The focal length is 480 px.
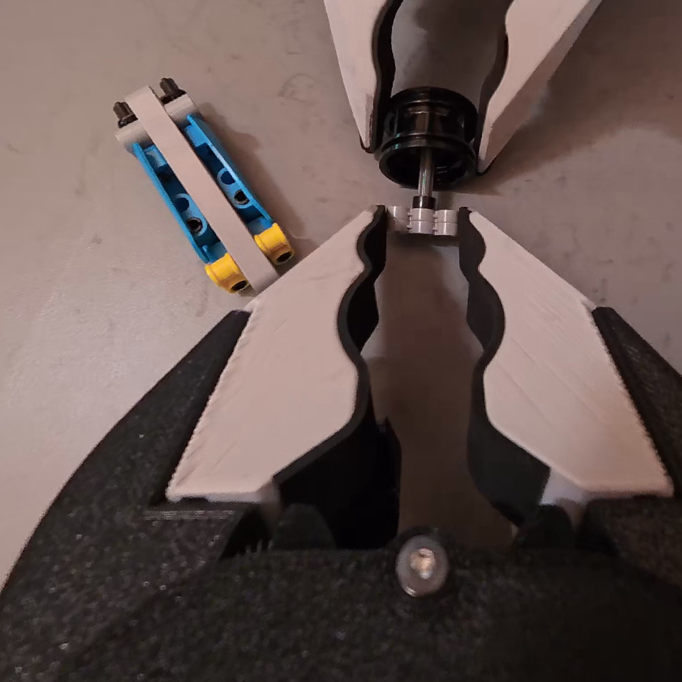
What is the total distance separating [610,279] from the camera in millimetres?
144

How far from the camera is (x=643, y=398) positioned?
7.1 centimetres

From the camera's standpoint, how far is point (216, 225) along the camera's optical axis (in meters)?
0.145

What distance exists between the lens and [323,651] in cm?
5.3

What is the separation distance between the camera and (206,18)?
17.4 cm

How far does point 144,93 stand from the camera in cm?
14.5

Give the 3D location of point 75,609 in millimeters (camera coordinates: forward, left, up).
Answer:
(64, 27, -27)

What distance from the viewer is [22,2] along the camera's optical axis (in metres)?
0.183

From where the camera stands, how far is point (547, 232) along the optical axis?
14.9 centimetres

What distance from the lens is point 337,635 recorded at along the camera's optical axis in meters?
0.053
